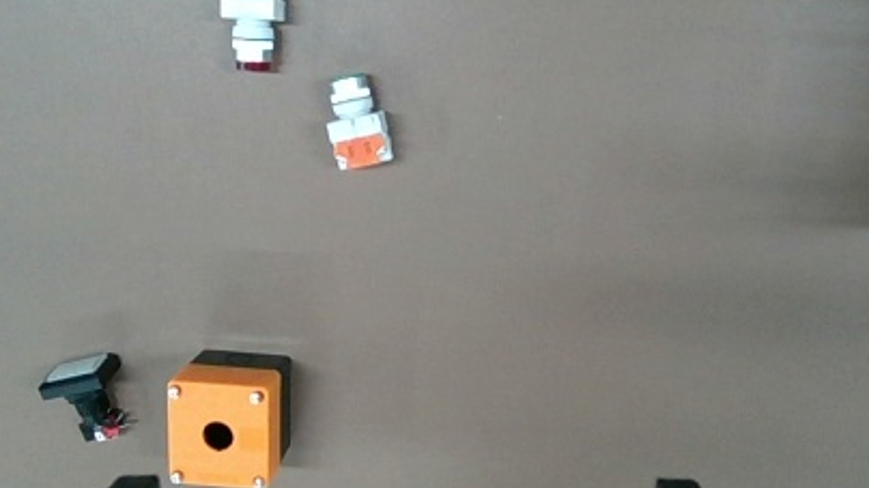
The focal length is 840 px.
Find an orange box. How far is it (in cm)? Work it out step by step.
Location: (231, 396)
Endpoints: (229, 351), (229, 486)
Span in pixels = 486 - 351 = 135 px
Real span ≈ 9.7 cm
Depth = focal length · real span / span in pixels = 840 · 9.7 / 135 = 60.4 cm
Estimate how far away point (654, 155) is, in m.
0.584
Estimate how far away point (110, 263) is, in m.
0.621
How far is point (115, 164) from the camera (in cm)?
60.7
